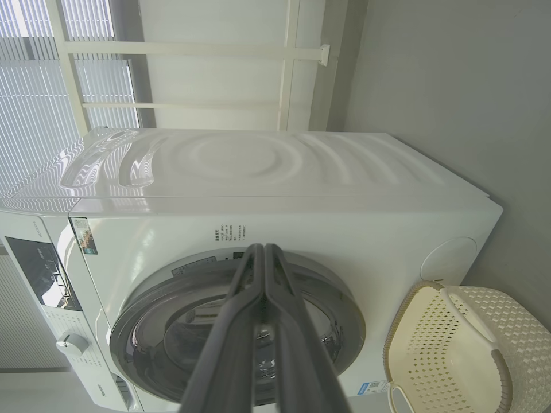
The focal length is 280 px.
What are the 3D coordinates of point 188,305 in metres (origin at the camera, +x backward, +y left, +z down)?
(-0.479, 0.154, 0.174)

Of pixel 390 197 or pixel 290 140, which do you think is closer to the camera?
pixel 390 197

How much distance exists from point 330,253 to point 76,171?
0.512m

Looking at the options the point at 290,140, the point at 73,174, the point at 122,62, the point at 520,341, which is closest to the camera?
the point at 520,341

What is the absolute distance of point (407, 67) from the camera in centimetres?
84.7

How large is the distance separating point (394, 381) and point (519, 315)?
0.303 meters

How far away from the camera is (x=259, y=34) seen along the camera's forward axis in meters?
1.342

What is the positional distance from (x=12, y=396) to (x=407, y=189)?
9.748 ft

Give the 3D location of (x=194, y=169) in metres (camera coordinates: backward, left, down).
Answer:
(-0.569, 0.164, -0.075)

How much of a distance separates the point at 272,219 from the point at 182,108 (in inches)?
48.04

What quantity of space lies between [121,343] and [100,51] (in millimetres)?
1239

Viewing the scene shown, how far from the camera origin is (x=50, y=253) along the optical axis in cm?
45.7

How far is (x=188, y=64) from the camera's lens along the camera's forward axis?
136.7cm

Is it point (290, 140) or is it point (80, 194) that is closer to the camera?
point (80, 194)

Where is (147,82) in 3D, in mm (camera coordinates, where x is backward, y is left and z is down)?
(-1374, 625, -601)

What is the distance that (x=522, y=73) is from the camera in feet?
1.665

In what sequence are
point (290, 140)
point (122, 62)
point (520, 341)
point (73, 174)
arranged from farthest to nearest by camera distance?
point (122, 62) → point (290, 140) → point (73, 174) → point (520, 341)

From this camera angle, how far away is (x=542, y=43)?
0.471 meters

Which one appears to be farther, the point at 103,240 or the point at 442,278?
the point at 442,278

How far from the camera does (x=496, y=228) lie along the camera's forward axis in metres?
0.553

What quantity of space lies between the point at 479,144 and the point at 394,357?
1.637ft

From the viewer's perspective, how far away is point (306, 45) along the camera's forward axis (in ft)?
4.547

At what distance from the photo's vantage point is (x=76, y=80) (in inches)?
47.35
